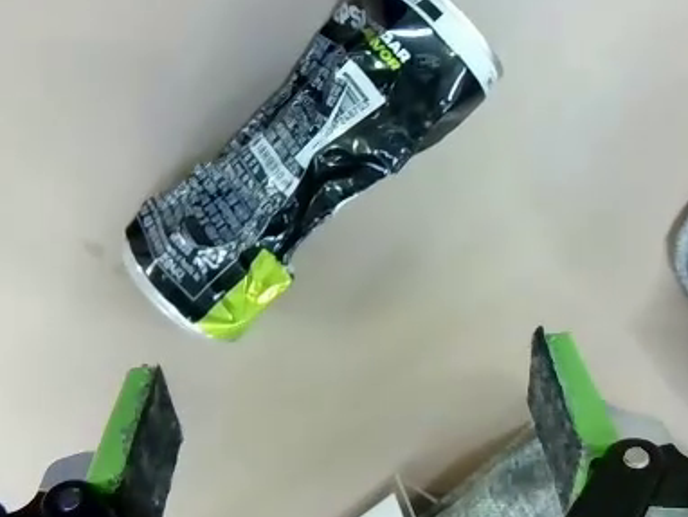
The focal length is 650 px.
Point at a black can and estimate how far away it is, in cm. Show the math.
Location: (314, 150)
Endpoints: (154, 305), (454, 5)
Apparent span = √((454 − 154)² + (305 − 5)²) = 424 px
Physical span ≈ 13.0 cm
Distance = focal length × physical span ÷ apparent span = 650 × 13.0 ÷ 424 = 19.9 cm
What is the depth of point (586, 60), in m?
0.235
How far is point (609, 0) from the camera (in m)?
0.230
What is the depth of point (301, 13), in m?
0.231
